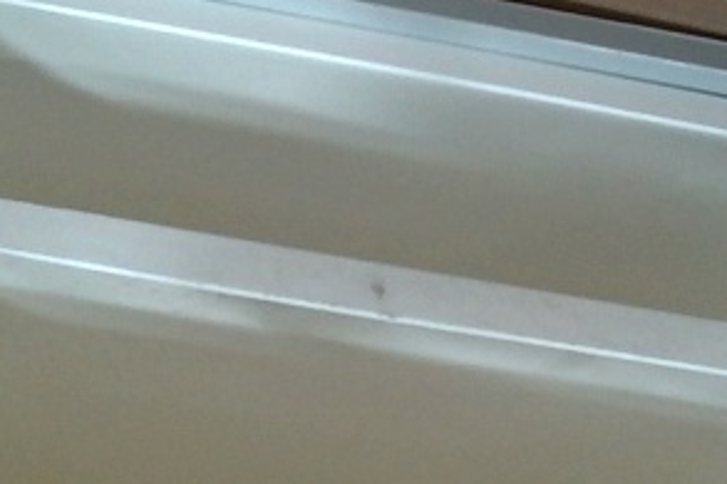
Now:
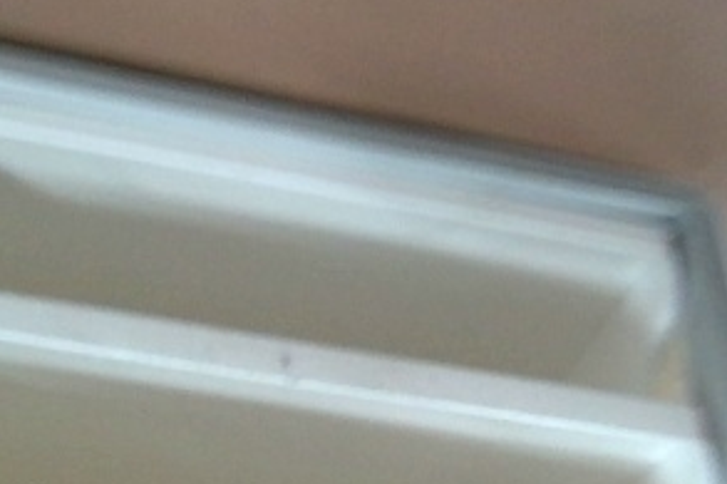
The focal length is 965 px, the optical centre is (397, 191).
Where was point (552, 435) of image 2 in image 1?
[726, 392]
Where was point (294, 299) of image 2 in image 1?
[387, 226]
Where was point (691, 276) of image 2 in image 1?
out of view
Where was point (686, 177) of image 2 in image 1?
out of view
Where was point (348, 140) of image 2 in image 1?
[455, 19]
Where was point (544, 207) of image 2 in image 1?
[704, 104]
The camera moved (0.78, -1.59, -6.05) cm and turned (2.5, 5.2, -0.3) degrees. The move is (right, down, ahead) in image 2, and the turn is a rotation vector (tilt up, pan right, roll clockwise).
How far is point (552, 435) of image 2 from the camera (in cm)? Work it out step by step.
Same point in image 1: (726, 392)
Lens distortion: small
With the camera's turn undone = (726, 392) rotated by (-2.5, -5.2, 0.3) degrees = (633, 432)
Parallax in x = 633 - 552 = 81 px
Pixels from centre = 633 - 397 = 236 px
Depth = (focal length * move right - pixels from centre * move ahead) / parallax = (965 * 0.78 - 236 * (-6.05)) / 81 = (752.7 - (-1427.8)) / 81 = 2180.5 / 81 = 26.9 cm
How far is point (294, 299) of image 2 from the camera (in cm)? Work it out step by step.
Same point in image 1: (387, 226)
Lens distortion: small
With the camera's turn undone = (387, 226) rotated by (-2.5, -5.2, 0.3) degrees = (299, 268)
Parallax in y = 268 - 299 = -31 px
Pixels from centre = 268 - 191 = 77 px
Depth = (focal length * move down - pixels from centre * move ahead) / parallax = (965 * (-1.59) - 77 * (-6.05)) / (-31) = (-1534.35 - (-465.85)) / (-31) = -1068.5 / (-31) = 34.5 cm
